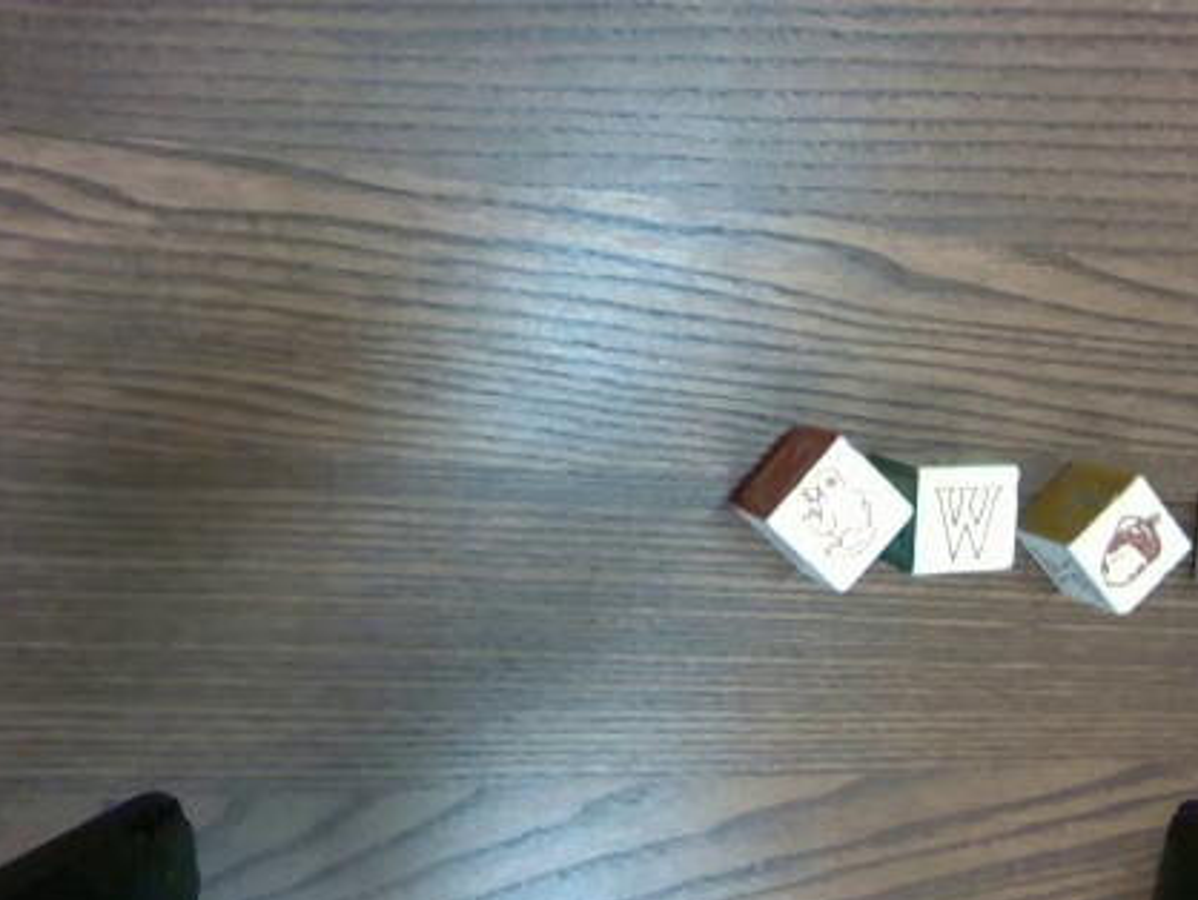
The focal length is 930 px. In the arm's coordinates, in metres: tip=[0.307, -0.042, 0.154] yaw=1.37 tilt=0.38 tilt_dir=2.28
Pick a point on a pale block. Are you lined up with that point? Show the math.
Pale block: pixel (955, 540)
Where the gripper would land: (514, 549)
Error right in the image ≈ 0.115 m
Error up in the image ≈ 0.004 m
Image right, in the arm's axes = (cos(yaw), sin(yaw)) = (cos(1.37), sin(1.37)) = (0.199, 0.980)
Image up, in the arm's axes = (-sin(yaw), cos(yaw)) = (-0.980, 0.199)
Move = error right · image right + error up · image up = 0.115 · (0.199, 0.980) + 0.004 · (-0.980, 0.199) = (0.019, 0.113) m
Target = tip + move = (0.307, -0.042) + (0.019, 0.113) = (0.326, 0.071) m
Length of the move = √(0.019² + 0.113²) = 0.115 m
Lined up (within 0.02 m)? 0.115 ≥ 0.02, so no
